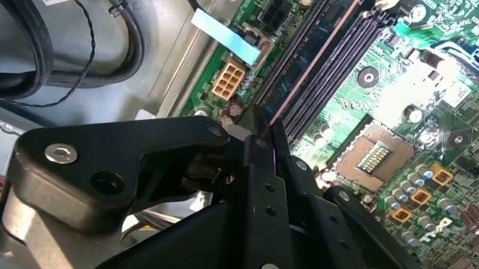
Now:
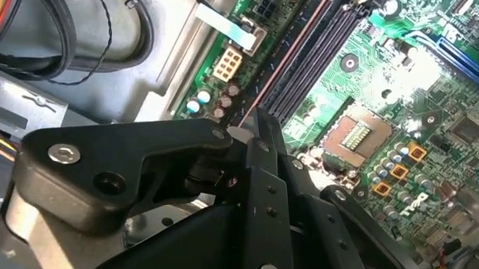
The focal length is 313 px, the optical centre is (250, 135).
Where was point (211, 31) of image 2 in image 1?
[209, 41]
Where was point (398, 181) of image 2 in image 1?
[418, 205]
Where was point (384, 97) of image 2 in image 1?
[407, 115]
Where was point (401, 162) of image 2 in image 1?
[423, 186]
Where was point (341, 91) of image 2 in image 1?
[357, 109]
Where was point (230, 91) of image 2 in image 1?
[231, 111]
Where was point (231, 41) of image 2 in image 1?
[232, 54]
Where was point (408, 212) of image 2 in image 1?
[428, 238]
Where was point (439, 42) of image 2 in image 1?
[474, 55]
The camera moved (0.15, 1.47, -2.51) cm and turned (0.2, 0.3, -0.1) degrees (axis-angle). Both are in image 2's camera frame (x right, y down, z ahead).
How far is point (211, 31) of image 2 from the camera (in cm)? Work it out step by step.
Same point in image 1: (209, 41)
Lens distortion: small
Without the rotation = (209, 41) rotated by (-0.2, -0.3, 0.1) degrees = (208, 42)
Parallax in y = 42 − 31 = 11 px
Pixels from centre = 42 − 135 = -93 px
Depth = (focal length × move down − pixels from centre × move ahead) / parallax = (313 × 1.47 − (-93) × (-2.51)) / 11 = (460.11 − 233.43) / 11 = 226.68 / 11 = 20.6 cm
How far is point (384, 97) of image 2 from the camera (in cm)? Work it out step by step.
Same point in image 1: (407, 115)
Lens distortion: small
Without the rotation = (407, 115) rotated by (-0.2, -0.3, 0.1) degrees = (405, 116)
Parallax in x = 405 − 384 = 21 px
Pixels from centre = 405 − 250 = 155 px
Depth = (focal length × move right − pixels from centre × move ahead) / parallax = (313 × 0.15 − 155 × (-2.51)) / 21 = (46.95 − (-389.05)) / 21 = 436 / 21 = 20.8 cm
